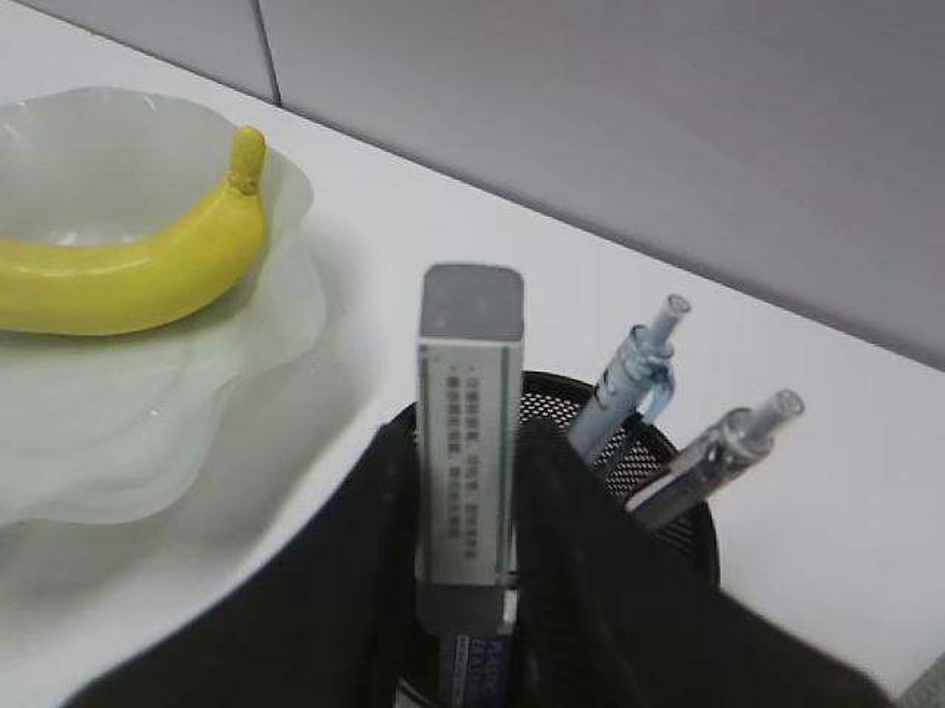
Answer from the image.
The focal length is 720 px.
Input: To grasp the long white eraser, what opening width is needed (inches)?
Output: 0.6 inches
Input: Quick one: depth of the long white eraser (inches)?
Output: 4.2 inches
